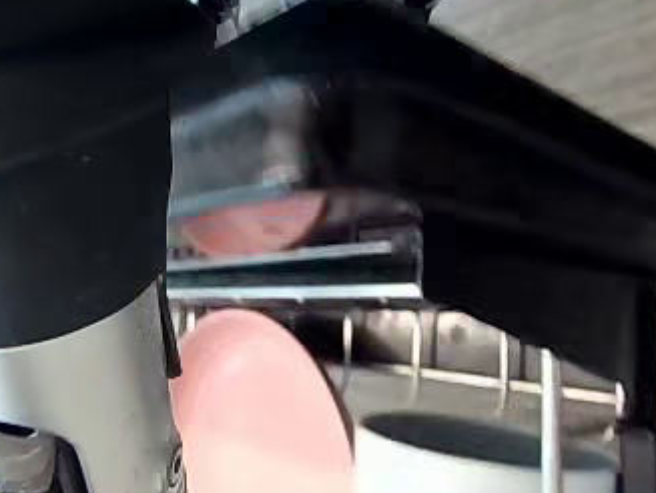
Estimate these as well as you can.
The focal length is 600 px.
How far are the black door at pixel [484, 175] and the spot at [13, 221] from each other? I need it in centimeters. 8.8 cm
The black door at pixel [484, 175] or the spot at [125, 203], which one's closer? the spot at [125, 203]
So how far away from us is the spot at [490, 107] in this picture? I need it in centimeters. 11.8 cm
Estimate how far the spot at [630, 93] lies from the spot at [482, 107] in the physical scene. I need it in centimeters. 69.2 cm
Need depth of the spot at [640, 197] from the camera. I need it in centimeters. 15.0 cm
Guess how far the spot at [630, 93] is from the lens. I need it in centimeters. 71.9 cm
